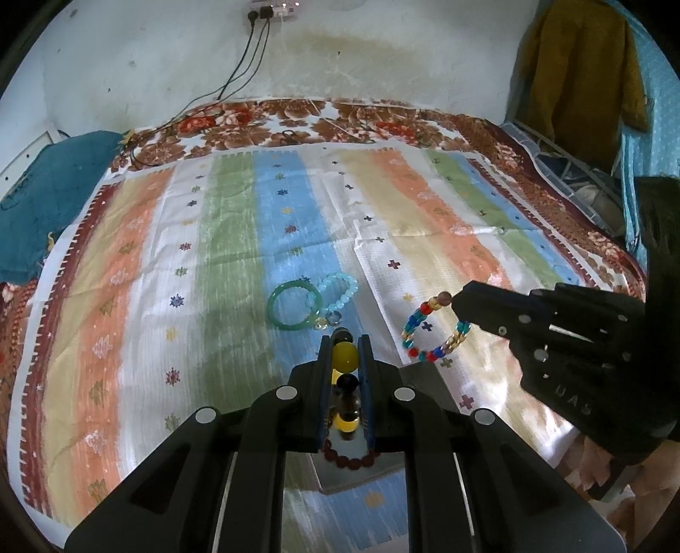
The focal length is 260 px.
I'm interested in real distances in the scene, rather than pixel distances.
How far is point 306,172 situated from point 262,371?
0.45 metres

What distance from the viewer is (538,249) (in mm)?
515

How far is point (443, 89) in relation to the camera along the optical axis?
0.85 metres

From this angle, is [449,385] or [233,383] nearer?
[233,383]

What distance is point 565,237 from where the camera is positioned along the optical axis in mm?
592

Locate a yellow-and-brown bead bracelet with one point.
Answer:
(345,357)

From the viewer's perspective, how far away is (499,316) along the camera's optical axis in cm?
11.7

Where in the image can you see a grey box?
[361, 472]

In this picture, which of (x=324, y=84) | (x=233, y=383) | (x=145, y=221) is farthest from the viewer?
(x=324, y=84)

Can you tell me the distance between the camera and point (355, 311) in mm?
343

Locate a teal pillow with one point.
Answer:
[46,204]

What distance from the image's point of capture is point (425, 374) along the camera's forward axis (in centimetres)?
23.5

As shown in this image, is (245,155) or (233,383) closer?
(233,383)

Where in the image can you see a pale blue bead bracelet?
(340,292)

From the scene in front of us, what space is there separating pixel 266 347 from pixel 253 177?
0.40 meters

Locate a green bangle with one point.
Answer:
[293,310]

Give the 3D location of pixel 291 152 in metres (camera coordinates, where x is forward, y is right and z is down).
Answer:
(0.626, -0.141, -0.342)

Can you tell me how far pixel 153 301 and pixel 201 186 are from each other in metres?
0.30

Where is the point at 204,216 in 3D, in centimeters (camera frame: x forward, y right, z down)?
(42.8, -26.2, -12.1)

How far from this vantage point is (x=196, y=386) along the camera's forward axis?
241 millimetres

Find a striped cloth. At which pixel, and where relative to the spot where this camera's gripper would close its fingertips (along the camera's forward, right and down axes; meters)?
[212,255], offset (0.245, -0.210, -0.076)

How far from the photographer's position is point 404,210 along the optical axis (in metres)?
0.51

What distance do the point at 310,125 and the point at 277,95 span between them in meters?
0.21
